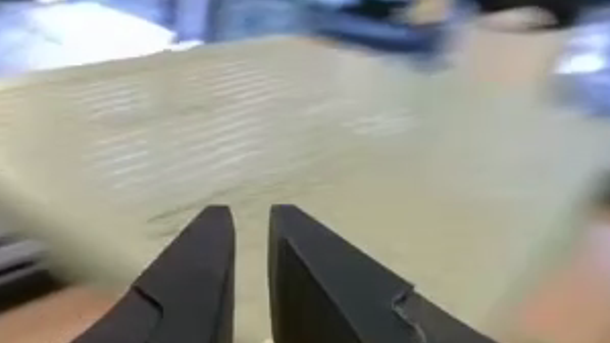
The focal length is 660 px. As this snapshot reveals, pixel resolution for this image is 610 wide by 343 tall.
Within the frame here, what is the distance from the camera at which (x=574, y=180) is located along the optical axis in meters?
0.310

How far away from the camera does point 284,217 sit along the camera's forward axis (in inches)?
4.06

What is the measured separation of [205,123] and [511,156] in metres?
0.145

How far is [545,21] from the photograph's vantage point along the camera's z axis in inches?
24.03

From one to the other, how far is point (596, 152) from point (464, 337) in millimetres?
322

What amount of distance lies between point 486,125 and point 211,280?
0.309 meters

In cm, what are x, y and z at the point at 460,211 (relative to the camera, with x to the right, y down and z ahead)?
(5.3, 1.4, 25.0)

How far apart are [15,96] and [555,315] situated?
15.32 inches

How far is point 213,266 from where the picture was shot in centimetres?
8.1

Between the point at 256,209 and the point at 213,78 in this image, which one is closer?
the point at 256,209

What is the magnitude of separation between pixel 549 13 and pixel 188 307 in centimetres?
61.6

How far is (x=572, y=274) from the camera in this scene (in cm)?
55.1

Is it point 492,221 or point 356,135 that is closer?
point 492,221

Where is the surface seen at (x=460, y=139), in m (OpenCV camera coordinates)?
(0.071, -0.016, 0.329)

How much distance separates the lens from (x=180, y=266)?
0.080 m

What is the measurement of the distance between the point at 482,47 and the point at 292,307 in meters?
0.560

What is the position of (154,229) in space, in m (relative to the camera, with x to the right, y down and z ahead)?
(-0.044, 0.017, 0.188)

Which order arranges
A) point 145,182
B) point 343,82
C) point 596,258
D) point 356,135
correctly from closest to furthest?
point 145,182 < point 356,135 < point 343,82 < point 596,258

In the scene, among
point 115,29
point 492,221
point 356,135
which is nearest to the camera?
point 492,221

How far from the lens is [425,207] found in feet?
0.808

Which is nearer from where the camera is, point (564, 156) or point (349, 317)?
point (349, 317)

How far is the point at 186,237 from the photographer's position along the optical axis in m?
0.090

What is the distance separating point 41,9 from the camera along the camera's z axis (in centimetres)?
393.0
